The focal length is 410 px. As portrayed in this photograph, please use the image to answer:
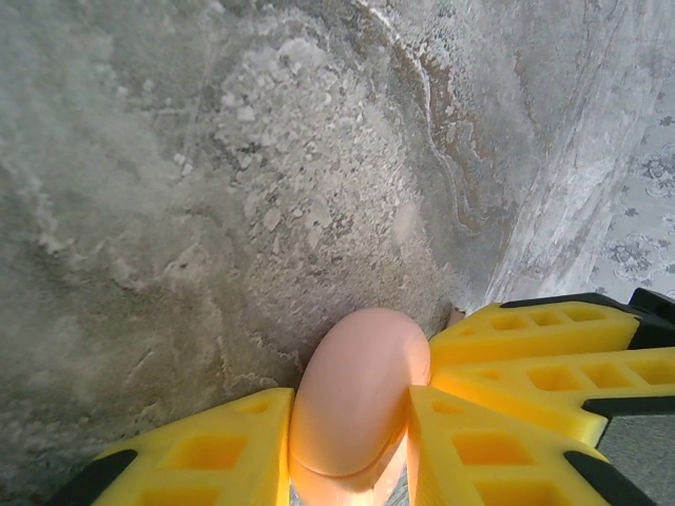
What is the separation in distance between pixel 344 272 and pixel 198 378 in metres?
0.042

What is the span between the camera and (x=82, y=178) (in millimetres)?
51

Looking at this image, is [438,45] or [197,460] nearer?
[197,460]

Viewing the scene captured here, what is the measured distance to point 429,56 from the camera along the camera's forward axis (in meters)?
0.099

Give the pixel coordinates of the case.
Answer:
(359, 380)

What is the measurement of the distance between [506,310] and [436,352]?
34 mm

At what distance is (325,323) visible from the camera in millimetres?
104

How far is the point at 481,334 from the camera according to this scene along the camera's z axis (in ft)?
0.407

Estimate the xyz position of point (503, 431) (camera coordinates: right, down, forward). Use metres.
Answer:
(0.027, 0.029, 0.066)

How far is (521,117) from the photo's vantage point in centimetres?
15.9

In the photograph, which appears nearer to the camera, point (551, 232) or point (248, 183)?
point (248, 183)

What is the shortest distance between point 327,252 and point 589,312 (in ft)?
0.297

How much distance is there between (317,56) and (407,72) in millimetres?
30

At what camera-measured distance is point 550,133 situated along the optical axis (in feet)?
0.639

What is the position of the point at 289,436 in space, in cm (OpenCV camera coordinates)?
(-0.9, 3.6, 8.1)

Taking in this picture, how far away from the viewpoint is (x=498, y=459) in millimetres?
66

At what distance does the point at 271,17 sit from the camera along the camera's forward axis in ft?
0.208

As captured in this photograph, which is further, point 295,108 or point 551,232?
point 551,232
